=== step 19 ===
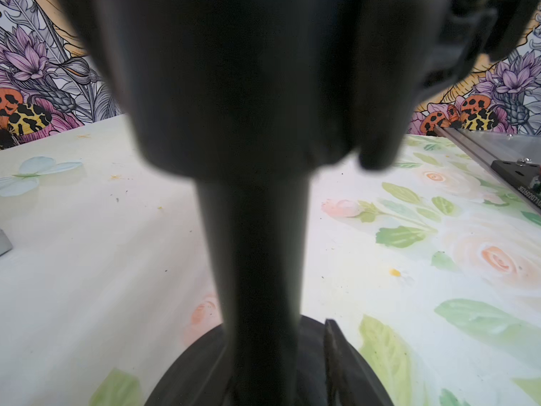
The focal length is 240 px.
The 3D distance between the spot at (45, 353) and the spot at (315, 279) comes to 161 mm.
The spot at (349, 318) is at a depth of 150 mm.
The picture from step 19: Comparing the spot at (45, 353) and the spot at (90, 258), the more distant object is the spot at (90, 258).
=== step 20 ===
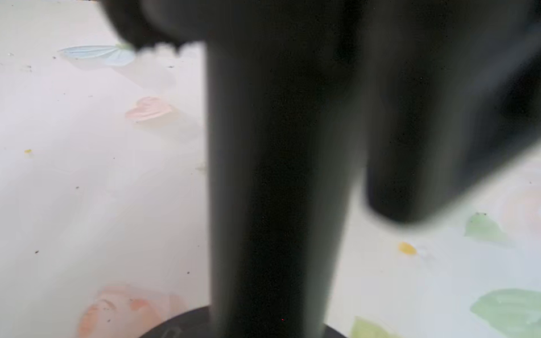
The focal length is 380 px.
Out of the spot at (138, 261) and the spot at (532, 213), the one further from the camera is the spot at (532, 213).
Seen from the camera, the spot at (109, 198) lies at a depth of 206 mm.
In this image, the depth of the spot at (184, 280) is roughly 169 mm.
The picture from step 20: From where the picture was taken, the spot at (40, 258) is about 171 mm away.
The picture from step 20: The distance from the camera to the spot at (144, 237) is 185 mm.
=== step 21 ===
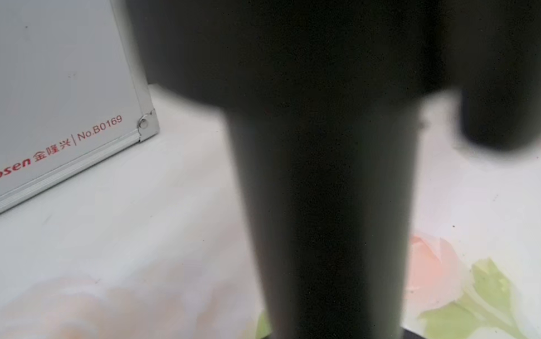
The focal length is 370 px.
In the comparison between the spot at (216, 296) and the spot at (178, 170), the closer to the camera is the spot at (216, 296).
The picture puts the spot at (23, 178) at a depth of 225 mm.
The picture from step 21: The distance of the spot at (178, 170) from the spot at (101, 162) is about 47 mm.
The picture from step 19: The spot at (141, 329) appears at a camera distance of 152 mm.
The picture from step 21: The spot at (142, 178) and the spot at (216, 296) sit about 100 mm from each other.
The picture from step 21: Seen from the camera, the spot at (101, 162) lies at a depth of 256 mm.
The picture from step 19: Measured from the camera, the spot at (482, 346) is 132 mm away.
